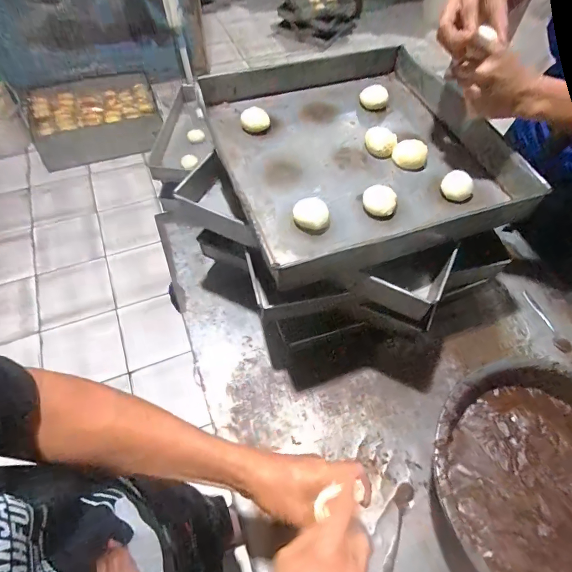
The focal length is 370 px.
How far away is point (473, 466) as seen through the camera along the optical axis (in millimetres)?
564

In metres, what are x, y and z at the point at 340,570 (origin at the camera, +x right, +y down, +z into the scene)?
(0.045, 0.234, 0.307)

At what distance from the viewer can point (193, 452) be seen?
376mm

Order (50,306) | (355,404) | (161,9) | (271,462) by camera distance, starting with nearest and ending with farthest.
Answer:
(271,462), (355,404), (50,306), (161,9)

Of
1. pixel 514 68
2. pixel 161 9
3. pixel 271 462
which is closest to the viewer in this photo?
pixel 271 462

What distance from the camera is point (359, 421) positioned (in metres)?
0.669

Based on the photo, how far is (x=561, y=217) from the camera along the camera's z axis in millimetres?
838

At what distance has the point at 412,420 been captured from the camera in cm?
66.2

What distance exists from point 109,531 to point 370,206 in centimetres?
51.5

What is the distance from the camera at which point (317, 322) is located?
25.45 inches

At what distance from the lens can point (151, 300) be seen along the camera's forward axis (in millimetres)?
1635

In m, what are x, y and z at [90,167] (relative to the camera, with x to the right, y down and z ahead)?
(-1.176, -0.714, 2.244)

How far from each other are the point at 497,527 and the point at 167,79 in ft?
9.304

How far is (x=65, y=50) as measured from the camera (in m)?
2.145

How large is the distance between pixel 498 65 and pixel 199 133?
98.1cm

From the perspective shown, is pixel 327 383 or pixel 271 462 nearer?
pixel 271 462

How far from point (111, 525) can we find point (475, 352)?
2.212 ft

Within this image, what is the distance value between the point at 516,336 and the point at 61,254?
1.898m

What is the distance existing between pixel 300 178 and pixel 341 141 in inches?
4.96

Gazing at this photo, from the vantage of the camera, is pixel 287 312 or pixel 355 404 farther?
pixel 355 404

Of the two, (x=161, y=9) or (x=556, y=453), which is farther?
(x=161, y=9)

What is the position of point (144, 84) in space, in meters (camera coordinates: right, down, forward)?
(-0.932, -1.329, 2.459)

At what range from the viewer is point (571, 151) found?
0.774 metres
